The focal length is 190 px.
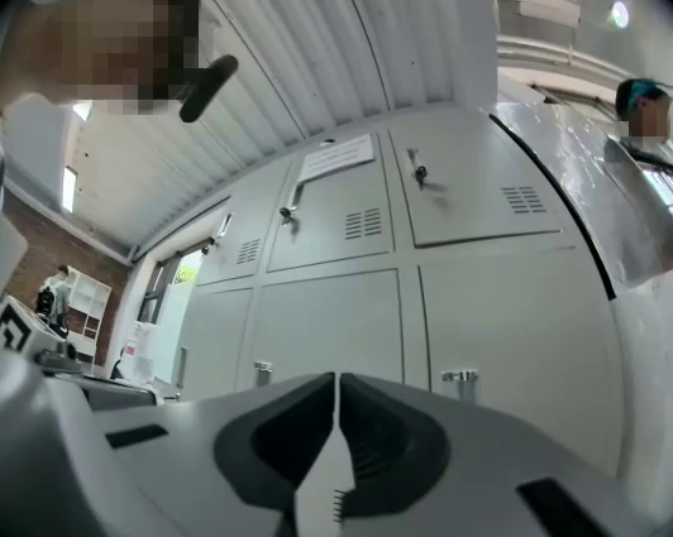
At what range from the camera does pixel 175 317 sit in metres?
1.93

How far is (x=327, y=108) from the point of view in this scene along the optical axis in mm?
1260

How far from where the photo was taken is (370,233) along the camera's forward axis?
0.33 metres

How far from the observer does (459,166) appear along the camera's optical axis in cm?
31.9

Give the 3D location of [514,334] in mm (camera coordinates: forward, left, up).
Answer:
(174, -217, -78)

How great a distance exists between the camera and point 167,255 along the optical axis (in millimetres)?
2673

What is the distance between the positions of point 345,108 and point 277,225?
1430mm

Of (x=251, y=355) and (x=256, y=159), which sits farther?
(x=256, y=159)

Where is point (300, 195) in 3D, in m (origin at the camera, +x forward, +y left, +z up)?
(0.472, 0.093, 0.189)

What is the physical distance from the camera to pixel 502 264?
215mm

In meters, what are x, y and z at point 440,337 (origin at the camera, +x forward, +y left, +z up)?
(0.211, -0.130, -0.086)

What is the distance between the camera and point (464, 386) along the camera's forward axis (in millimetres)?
174

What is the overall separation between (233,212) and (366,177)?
18.07 inches

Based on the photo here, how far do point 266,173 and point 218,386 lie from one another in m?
0.67

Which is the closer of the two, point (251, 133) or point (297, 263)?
point (297, 263)

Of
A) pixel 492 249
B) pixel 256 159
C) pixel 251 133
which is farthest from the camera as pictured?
pixel 256 159

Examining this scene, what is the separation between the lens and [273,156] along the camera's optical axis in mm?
1583

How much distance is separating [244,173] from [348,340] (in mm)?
1967

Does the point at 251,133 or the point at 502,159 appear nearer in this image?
the point at 502,159

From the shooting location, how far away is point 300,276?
0.35 m

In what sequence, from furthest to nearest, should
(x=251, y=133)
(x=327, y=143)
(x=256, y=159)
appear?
1. (x=256, y=159)
2. (x=251, y=133)
3. (x=327, y=143)

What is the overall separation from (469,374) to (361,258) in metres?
0.23

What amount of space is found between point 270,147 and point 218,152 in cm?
54.1
